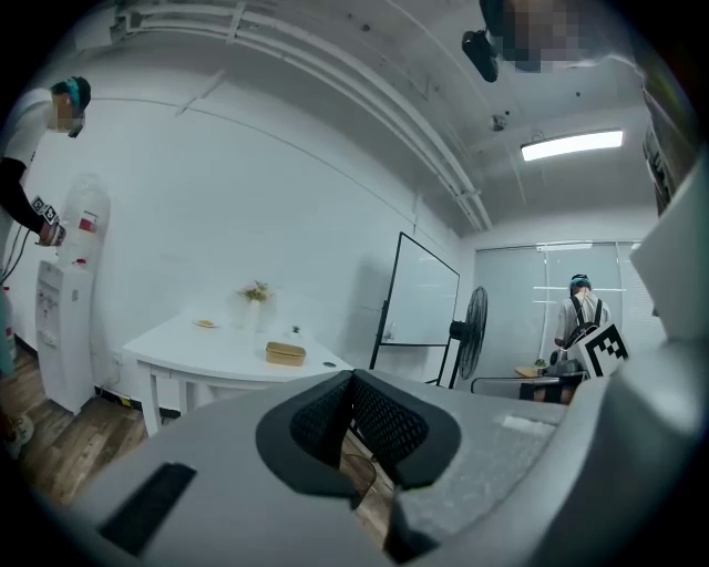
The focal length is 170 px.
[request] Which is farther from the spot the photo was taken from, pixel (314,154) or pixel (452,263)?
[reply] That's pixel (452,263).
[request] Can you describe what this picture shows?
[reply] A wide-angle view over a gripper shows a white room where one person stands by a water dispenser and another stands near the far windows, with a table holding a vase of flowers and a tan basket, a whiteboard and a fan between them, and part of another person at the top.
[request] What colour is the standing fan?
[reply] Black
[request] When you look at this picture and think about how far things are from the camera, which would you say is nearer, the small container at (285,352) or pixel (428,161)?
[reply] The nearer one is the small container at (285,352).
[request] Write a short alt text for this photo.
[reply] Fisheye view past a gripper of a white room with people, a table and a whiteboard.
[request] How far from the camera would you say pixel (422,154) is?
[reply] Looks like 1.48 m.
